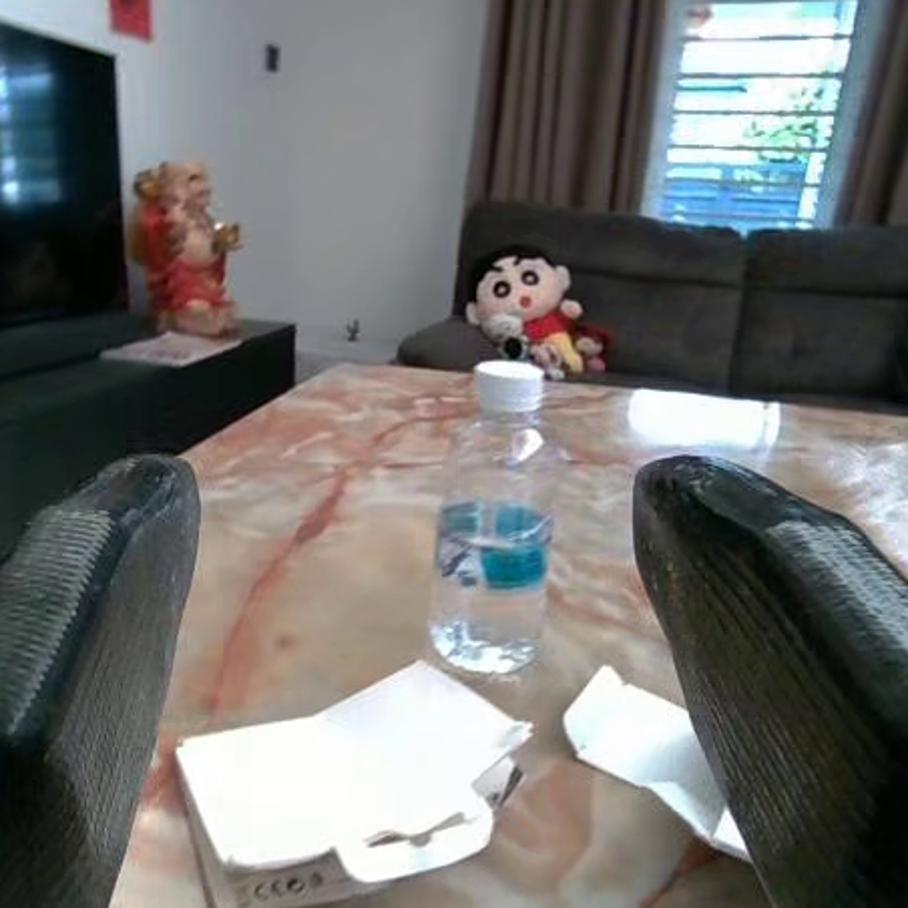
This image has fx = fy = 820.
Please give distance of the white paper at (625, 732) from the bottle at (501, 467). about 0.113 meters
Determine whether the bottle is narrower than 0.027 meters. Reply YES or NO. NO
